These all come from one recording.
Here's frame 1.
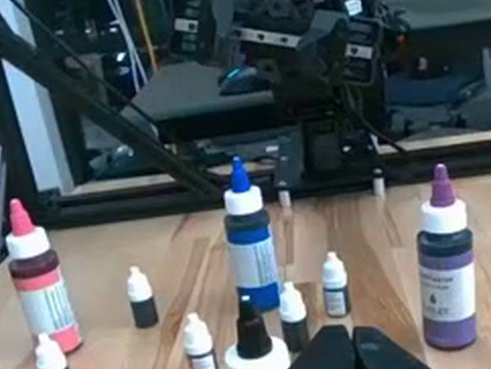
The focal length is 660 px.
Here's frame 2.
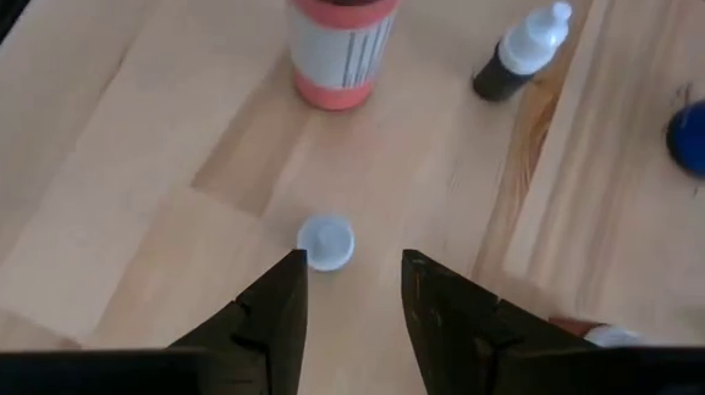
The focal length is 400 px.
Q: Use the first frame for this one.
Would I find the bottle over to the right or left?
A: Right.
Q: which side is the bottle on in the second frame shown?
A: Right.
